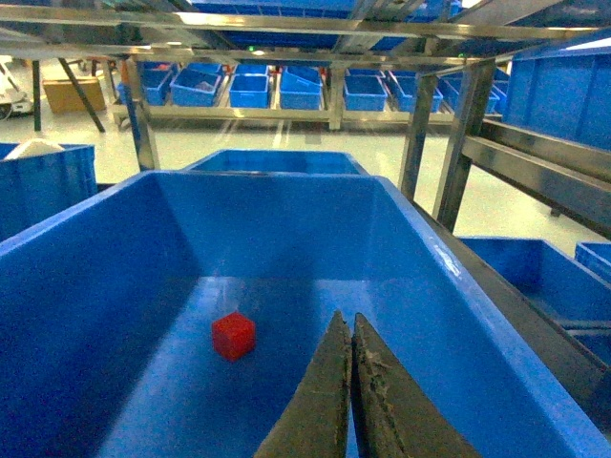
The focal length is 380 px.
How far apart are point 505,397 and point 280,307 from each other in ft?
1.231

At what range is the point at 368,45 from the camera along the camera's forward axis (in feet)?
1.853

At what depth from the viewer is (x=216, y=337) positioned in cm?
43.5

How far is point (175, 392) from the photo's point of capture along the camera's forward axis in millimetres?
383

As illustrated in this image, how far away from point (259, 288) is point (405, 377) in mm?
516

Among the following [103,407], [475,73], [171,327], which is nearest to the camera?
[103,407]

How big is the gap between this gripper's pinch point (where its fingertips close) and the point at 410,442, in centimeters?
4.1

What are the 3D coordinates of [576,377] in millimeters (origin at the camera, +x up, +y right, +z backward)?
(-133, 251, -365)

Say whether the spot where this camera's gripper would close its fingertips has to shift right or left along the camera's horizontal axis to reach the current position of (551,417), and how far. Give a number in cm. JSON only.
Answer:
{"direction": "right", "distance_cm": 8.8}

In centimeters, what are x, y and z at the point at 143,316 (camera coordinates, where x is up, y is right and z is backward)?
(-10.2, -22.3, -50.0)

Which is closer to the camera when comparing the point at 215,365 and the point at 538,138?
the point at 215,365

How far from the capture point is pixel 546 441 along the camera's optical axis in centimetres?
15.7

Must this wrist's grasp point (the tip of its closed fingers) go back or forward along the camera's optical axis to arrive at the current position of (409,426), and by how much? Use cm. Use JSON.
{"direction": "back", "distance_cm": 3.6}

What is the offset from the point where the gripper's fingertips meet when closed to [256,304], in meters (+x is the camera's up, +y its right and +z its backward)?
(-0.071, -0.090, -0.440)

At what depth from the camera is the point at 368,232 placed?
1.896 feet

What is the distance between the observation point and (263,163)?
3.133 ft

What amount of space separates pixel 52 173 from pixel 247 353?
654 mm

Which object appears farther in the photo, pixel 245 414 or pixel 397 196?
pixel 397 196

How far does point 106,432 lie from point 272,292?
0.923 ft

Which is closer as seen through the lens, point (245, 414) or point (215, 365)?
point (245, 414)

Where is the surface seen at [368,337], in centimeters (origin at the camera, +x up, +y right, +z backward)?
(-2.2, 1.2, -8.7)

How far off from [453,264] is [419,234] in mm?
64

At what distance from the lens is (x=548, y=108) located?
80.2cm

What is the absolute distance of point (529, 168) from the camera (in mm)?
624

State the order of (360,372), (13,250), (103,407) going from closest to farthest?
(360,372) < (13,250) < (103,407)

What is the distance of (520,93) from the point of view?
0.903 m

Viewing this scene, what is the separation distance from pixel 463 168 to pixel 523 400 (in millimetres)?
815
